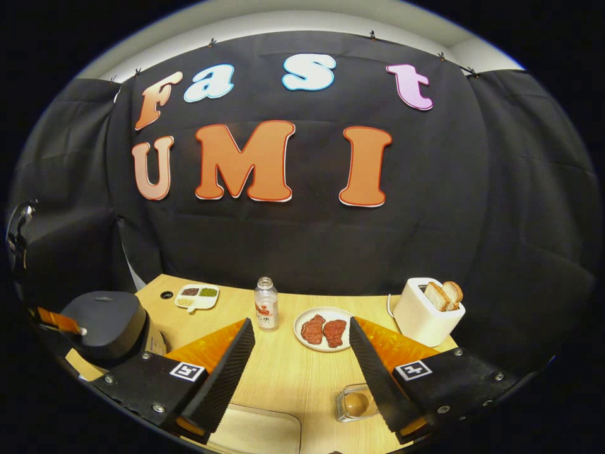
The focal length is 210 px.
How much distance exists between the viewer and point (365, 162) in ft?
2.049

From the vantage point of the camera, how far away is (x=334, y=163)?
24.87 inches

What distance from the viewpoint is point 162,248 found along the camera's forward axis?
764 mm

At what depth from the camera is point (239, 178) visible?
658 millimetres

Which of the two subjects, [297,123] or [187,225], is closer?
[297,123]

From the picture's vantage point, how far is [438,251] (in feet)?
2.277

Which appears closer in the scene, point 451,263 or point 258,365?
point 258,365

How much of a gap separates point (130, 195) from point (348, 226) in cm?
99.3

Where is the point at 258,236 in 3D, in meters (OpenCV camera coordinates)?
(-0.161, 0.040, 0.720)

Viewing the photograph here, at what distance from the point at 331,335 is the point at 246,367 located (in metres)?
0.255

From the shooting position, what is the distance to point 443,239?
0.679m

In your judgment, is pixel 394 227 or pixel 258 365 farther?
pixel 394 227

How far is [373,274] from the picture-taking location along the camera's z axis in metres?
0.740

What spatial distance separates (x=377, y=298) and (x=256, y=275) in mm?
489

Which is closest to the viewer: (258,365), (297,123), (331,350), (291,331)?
(258,365)

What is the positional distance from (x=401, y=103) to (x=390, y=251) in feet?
2.115

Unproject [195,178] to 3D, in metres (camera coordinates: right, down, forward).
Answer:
(-0.400, -0.206, 0.662)

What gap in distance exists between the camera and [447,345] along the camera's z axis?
38.7 centimetres

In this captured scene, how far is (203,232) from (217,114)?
1.694ft

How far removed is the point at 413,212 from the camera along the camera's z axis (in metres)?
0.660

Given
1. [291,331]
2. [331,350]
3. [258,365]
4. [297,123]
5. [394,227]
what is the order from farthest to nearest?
[394,227], [297,123], [291,331], [331,350], [258,365]

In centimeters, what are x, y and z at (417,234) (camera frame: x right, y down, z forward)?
(43.8, 3.2, 68.3)

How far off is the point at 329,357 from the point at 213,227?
0.632 m
